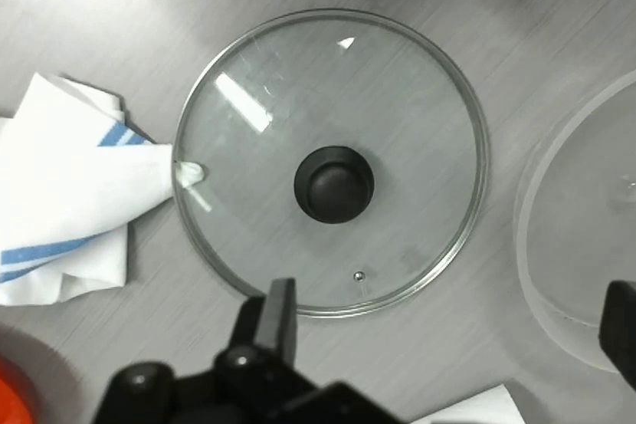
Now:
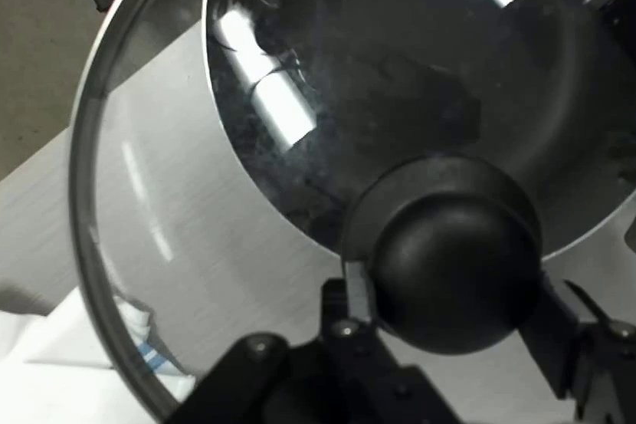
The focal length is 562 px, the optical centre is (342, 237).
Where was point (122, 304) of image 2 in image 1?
[90, 92]
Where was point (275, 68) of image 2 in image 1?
out of view
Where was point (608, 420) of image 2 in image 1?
on the gripper
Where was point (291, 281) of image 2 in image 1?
[247, 34]
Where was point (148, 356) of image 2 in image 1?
[128, 140]
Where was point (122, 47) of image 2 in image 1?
out of view
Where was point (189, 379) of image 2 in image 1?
[174, 153]
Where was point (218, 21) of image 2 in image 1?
out of view
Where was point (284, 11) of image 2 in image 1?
out of view
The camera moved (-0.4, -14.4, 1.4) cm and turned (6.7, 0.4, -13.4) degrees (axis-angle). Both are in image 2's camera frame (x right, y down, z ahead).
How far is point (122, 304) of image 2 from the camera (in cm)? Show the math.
Same point in image 1: (90, 92)
Lens distortion: small
Without the rotation = (90, 92) rotated by (-6.7, -0.4, 13.4) degrees = (125, 106)
Shift in y = 106 − 304 = -198 px
Pixels from centre = 106 − 237 = -131 px
Depth = (focal length × move down − pixels from centre × move ahead) ÷ shift = (562 × (-14.4) − (-131) × 1.4) ÷ (-198) = (-8092.8 − (-183.4)) ÷ (-198) = -7909.4 ÷ (-198) = 39.9 cm
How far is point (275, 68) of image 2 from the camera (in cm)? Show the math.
Same point in image 1: out of view, so can't triangulate
Depth by eye ≈ 18.7 cm
